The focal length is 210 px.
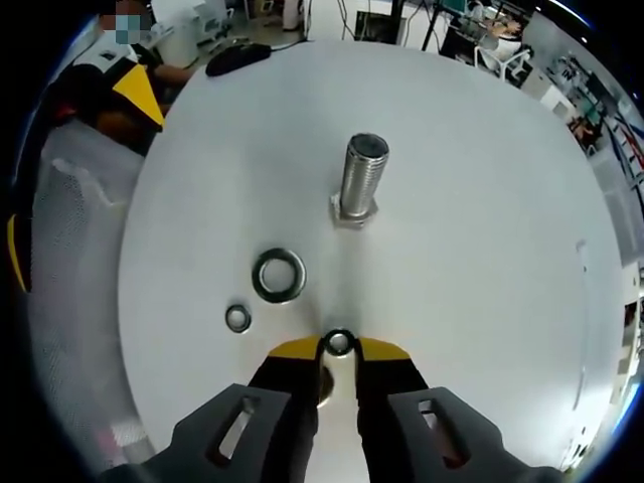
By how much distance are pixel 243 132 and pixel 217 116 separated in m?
0.056

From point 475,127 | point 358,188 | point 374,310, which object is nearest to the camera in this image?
point 358,188

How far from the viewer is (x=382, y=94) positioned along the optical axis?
19.3 centimetres

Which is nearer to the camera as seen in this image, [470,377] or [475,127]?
[470,377]

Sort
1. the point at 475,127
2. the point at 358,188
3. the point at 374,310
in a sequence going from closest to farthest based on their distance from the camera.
the point at 358,188, the point at 374,310, the point at 475,127

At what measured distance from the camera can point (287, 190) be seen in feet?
0.493

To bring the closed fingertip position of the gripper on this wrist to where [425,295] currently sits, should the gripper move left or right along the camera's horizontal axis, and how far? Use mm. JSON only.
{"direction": "right", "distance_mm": 59}

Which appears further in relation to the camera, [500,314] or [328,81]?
[328,81]

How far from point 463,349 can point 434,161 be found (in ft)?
0.512

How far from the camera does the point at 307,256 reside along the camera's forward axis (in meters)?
0.136

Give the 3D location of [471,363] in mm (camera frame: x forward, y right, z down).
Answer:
(113, 103, 87)

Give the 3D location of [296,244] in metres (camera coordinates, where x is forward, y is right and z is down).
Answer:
(0.138, -0.022, -0.001)

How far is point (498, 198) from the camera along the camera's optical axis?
156 mm

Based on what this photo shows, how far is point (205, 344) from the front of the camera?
0.116 meters

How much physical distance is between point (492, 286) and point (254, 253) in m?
0.181

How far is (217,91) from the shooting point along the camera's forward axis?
0.658ft

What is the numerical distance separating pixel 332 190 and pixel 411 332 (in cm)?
11.1

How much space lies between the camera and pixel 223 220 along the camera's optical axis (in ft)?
0.469

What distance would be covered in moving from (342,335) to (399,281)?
50 mm

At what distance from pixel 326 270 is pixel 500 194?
185mm

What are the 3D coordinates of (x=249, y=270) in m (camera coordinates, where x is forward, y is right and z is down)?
(0.132, -0.053, 0.016)

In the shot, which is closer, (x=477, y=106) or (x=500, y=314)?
(x=500, y=314)

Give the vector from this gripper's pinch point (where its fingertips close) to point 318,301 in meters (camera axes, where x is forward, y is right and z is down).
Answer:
(0.002, -0.011, -0.028)

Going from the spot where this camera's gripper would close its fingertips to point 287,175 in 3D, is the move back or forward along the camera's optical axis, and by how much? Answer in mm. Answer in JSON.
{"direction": "forward", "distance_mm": 29}

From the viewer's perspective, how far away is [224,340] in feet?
0.386

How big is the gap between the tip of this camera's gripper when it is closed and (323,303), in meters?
0.028

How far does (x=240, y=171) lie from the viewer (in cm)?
15.6
